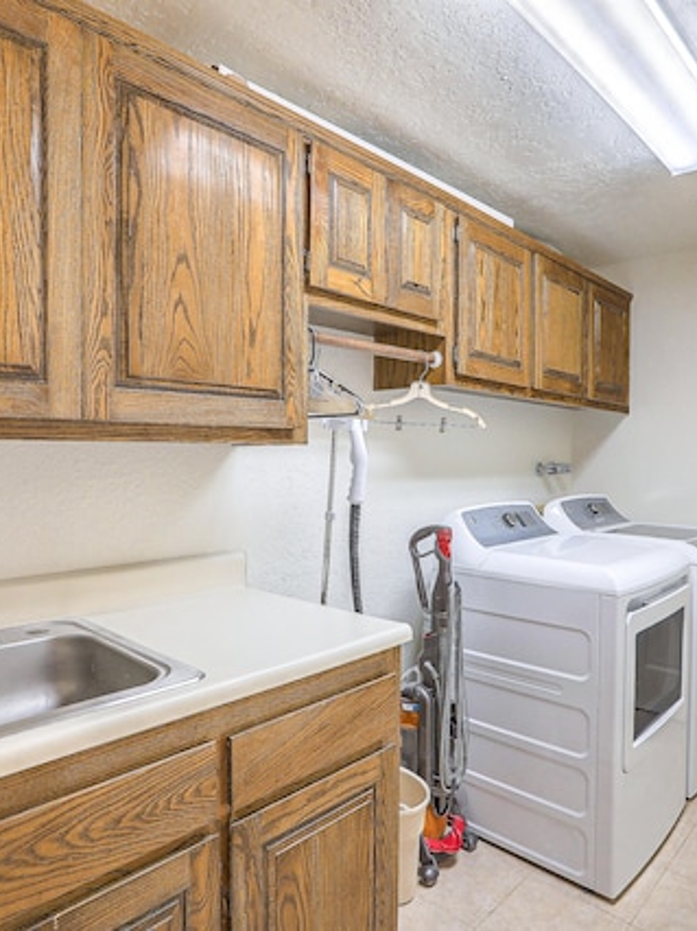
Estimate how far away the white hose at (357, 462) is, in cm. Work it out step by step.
Edge pixels: (358, 419), (357, 505)
Physical span ≈ 25.8 cm
Apparent span = √((358 − 357)² + (505 − 419)²) = 86 px
Focal length ≈ 630 px
Distance from the camera = focal length × physical span ÷ apparent span = 630 × 25.8 ÷ 86 = 189.0 cm
